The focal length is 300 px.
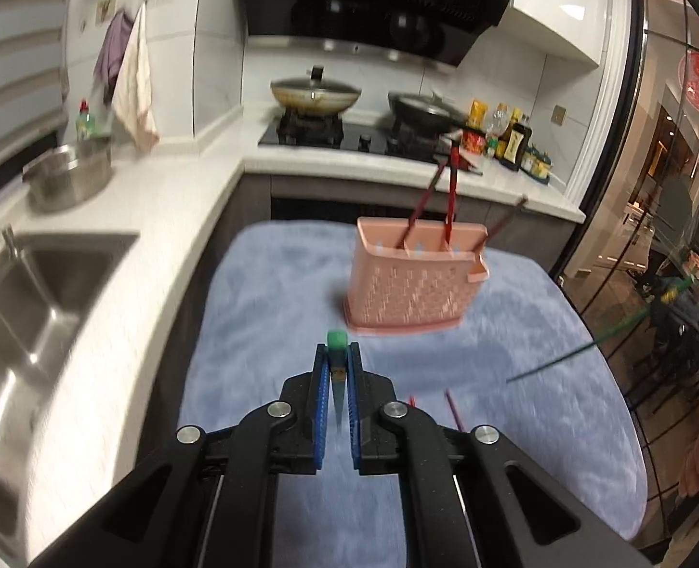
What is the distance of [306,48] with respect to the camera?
3.112 ft

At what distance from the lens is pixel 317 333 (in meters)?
0.40

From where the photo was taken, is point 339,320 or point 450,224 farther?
point 339,320

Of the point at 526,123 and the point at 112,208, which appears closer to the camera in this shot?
the point at 112,208

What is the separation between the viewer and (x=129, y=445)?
0.21 metres

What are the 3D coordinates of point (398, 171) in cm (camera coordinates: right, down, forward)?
(14.0, -31.7, 79.3)

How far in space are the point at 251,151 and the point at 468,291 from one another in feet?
2.27

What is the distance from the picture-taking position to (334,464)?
0.27 m

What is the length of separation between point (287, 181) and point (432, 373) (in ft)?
2.13

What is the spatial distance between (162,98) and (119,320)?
63.3cm

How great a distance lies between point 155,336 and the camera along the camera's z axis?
299 mm

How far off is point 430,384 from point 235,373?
24.6cm

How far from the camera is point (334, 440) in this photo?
0.29m

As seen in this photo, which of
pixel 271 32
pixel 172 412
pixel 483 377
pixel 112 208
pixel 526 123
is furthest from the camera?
pixel 526 123

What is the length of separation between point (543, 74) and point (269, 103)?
142.3 cm

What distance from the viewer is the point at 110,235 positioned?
0.40 meters

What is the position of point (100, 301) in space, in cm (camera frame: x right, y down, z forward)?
(-33.5, 2.7, 29.7)

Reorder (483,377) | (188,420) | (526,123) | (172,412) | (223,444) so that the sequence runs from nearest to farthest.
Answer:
(223,444), (188,420), (172,412), (483,377), (526,123)

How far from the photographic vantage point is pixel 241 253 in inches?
20.30

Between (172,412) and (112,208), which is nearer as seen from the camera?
(172,412)

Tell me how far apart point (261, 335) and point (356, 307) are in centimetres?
13.2

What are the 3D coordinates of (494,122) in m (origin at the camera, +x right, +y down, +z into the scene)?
(0.720, -0.780, 1.170)

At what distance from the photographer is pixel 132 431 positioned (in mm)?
217
